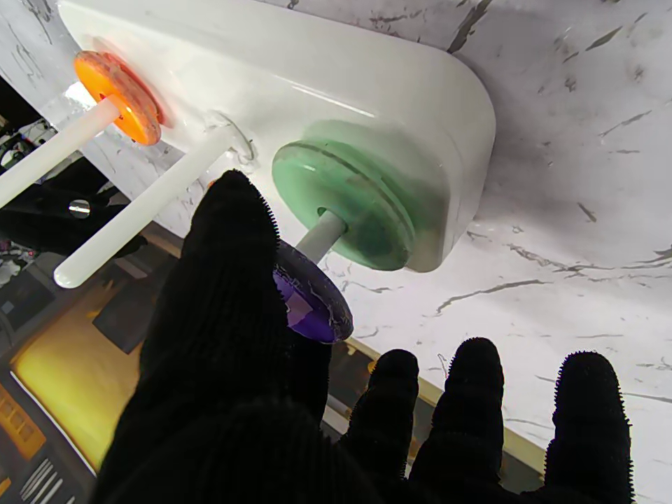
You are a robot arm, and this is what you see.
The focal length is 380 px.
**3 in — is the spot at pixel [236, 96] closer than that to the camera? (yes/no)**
No

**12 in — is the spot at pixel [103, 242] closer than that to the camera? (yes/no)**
Yes

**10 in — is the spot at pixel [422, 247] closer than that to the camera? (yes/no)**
Yes

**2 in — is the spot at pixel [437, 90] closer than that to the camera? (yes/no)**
No

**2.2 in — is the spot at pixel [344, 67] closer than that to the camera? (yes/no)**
No

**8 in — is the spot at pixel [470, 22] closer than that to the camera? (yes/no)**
Yes

